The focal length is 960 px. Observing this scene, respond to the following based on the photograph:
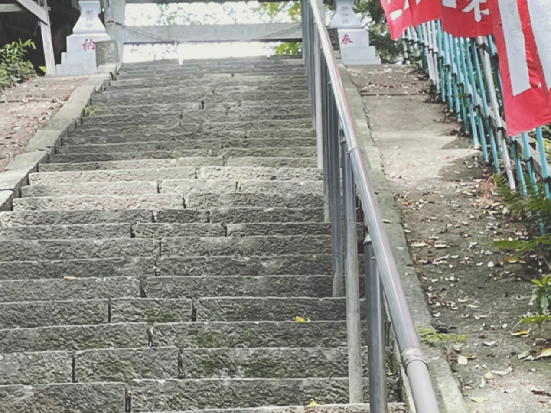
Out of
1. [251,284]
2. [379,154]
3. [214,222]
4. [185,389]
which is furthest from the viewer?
[379,154]

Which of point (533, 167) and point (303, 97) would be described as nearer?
point (533, 167)

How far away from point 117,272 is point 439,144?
3.20 m

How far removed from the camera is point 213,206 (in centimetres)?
630

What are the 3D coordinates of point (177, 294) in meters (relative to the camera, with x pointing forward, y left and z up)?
(4.94, 0.51, -0.45)

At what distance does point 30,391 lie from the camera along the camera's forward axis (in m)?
3.88

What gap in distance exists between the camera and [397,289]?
2.31 metres

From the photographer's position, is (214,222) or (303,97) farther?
(303,97)

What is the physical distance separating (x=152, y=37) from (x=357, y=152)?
30.9 ft

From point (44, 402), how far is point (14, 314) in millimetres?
917

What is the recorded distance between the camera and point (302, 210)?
19.8 feet

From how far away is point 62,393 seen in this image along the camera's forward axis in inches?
153

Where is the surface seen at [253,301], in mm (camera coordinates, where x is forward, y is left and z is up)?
(4701, 109, -464)

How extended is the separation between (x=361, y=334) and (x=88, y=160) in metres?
4.13

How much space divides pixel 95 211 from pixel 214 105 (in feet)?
10.8

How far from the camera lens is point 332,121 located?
4.95m

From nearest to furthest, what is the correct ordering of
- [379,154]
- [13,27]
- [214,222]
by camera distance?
[214,222]
[379,154]
[13,27]

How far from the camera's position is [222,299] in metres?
4.71

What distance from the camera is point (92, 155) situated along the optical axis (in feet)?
25.2

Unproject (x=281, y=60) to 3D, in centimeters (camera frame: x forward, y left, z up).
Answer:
(1165, -7, 176)

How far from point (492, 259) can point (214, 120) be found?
411cm

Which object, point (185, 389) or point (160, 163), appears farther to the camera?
point (160, 163)

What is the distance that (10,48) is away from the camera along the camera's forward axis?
11.9 metres
